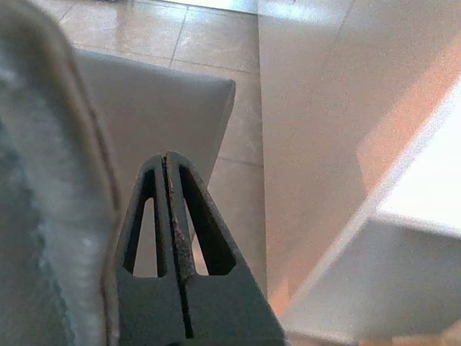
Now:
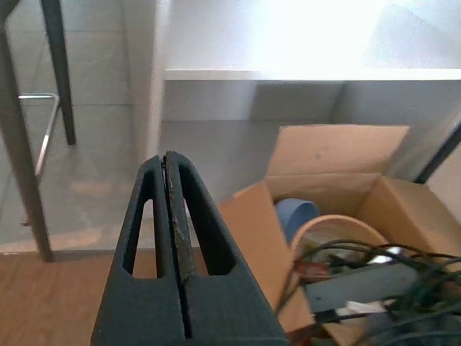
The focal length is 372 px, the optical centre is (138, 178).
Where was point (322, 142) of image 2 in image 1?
out of view
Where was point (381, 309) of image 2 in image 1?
out of view
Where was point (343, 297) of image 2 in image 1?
out of view
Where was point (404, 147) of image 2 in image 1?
out of view
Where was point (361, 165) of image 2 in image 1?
out of view
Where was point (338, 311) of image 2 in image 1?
out of view
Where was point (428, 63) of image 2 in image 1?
out of view
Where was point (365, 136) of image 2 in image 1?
out of view
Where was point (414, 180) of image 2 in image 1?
out of view
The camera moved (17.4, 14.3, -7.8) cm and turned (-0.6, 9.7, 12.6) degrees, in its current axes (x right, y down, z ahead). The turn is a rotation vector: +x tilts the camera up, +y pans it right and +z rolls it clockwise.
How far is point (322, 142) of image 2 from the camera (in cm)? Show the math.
Same point in image 1: out of view, so can't triangulate
Depth: about 67.4 cm
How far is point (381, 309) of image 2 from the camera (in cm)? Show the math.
Same point in image 1: out of view, so can't triangulate
Depth: about 52.9 cm
